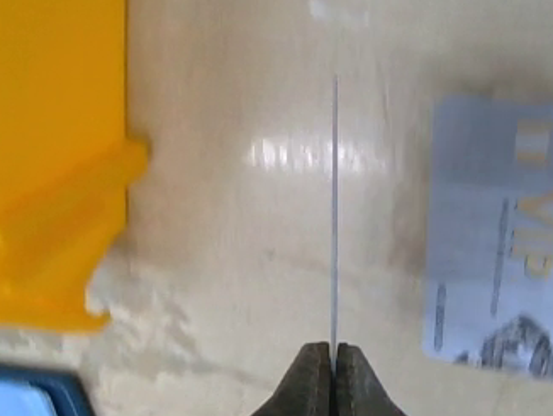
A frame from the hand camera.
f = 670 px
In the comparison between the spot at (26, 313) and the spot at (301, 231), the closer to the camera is the spot at (26, 313).
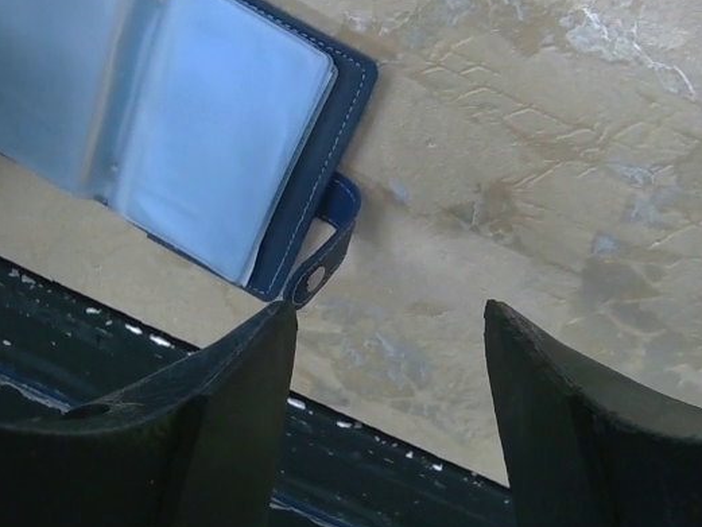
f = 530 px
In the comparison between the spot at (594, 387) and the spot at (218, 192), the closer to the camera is the spot at (594, 387).
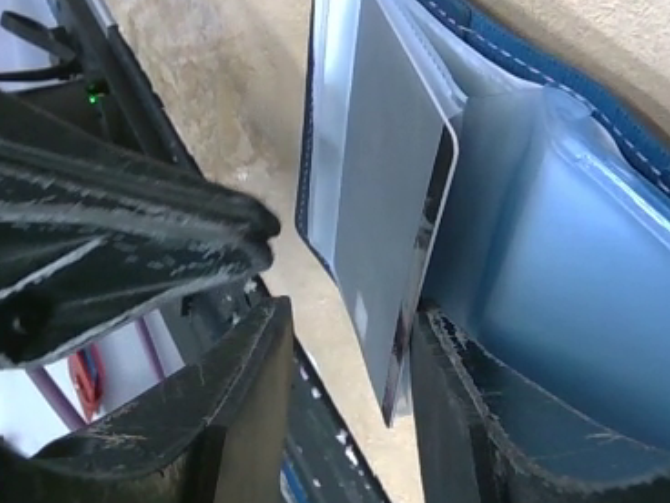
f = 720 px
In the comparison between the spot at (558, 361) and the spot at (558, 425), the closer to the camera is the spot at (558, 425).
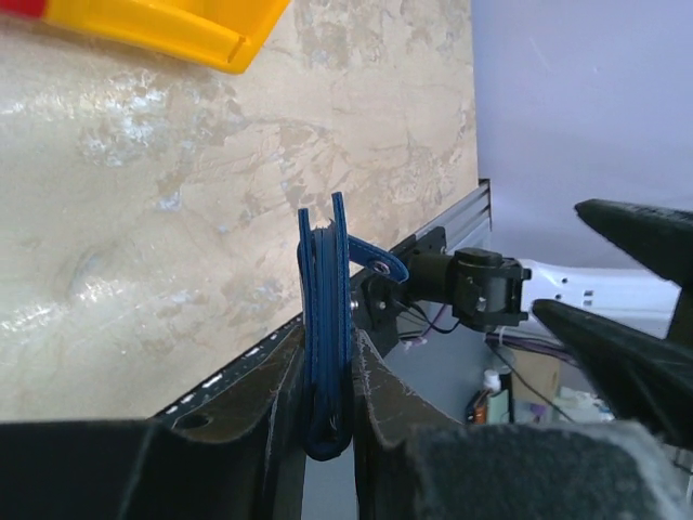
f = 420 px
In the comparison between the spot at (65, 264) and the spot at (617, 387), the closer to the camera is the spot at (617, 387).
